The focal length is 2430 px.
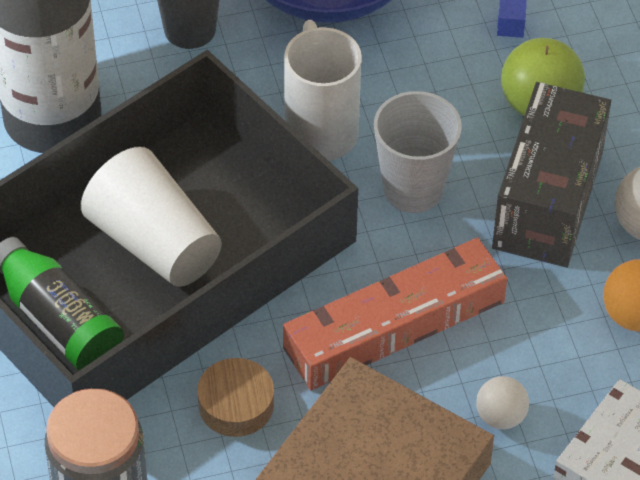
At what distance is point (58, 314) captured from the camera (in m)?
1.984

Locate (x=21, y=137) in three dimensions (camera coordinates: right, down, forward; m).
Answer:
(-0.262, -0.090, 2.138)

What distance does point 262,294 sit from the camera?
80.17 inches

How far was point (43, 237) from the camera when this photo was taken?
6.847 ft

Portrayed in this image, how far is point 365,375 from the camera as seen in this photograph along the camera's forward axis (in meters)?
1.956

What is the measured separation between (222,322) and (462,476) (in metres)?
0.254

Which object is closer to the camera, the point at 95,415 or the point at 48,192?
the point at 95,415

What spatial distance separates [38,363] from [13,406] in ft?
0.182

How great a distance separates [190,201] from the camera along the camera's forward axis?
2042mm

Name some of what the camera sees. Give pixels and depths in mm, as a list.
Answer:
- mug [323,89]: 2064 mm
- cup [416,148]: 2121 mm

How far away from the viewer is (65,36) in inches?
79.96

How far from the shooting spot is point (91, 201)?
80.35 inches

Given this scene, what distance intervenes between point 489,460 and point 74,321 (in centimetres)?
35.4

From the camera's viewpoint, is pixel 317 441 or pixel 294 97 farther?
pixel 294 97

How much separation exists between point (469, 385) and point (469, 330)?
55mm

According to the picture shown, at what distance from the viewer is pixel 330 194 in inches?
81.44

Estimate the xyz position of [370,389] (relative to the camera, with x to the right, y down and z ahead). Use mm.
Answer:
(40, 120, 1948)
